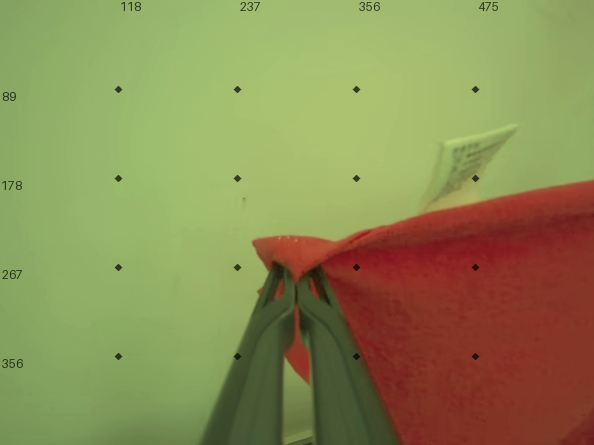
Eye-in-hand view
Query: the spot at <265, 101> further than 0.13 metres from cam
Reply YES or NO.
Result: YES
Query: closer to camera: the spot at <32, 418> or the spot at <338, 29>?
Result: The spot at <338, 29>
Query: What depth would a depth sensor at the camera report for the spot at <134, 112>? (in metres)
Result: 0.252 metres
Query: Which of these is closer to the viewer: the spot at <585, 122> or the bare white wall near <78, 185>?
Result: The bare white wall near <78, 185>
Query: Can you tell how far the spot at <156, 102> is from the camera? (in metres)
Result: 0.254 metres
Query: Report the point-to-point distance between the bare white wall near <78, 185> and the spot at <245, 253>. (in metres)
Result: 0.172 metres
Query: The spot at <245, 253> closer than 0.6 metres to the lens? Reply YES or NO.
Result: YES
